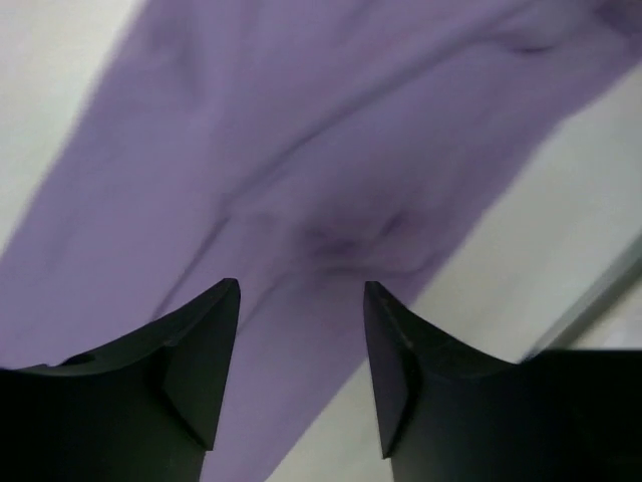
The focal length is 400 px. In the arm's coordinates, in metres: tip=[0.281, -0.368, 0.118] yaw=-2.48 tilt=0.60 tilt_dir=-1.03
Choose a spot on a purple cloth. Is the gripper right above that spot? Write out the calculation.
Purple cloth: at (304, 150)
Going straight down, the gripper lands at: (292, 226)
Offset right in the image ≈ 0.008 m
Offset up in the image ≈ 0.046 m
Image right, in the arm's axes = (cos(yaw), sin(yaw)) = (cos(-2.48), sin(-2.48)) = (-0.789, -0.614)
Image up, in the arm's axes = (-sin(yaw), cos(yaw)) = (0.614, -0.789)
Move = offset right × image right + offset up × image up = 0.008 × (-0.789, -0.614) + 0.046 × (0.614, -0.789) = (0.022, -0.041) m
Goal = tip + move = (0.281, -0.368) + (0.022, -0.041) = (0.303, -0.409) m
Length of the move = √(0.022² + (-0.041)²) = 0.047 m
Lined up (within 0.02 m)? 0.047 ≥ 0.02, so no
